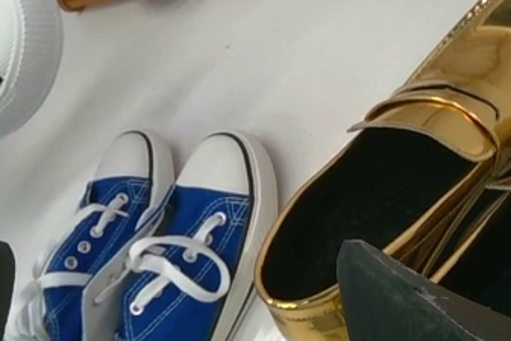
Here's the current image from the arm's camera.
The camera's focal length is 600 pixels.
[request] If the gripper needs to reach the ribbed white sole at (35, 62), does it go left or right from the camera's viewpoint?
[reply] left
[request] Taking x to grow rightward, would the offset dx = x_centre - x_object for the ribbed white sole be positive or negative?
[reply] positive
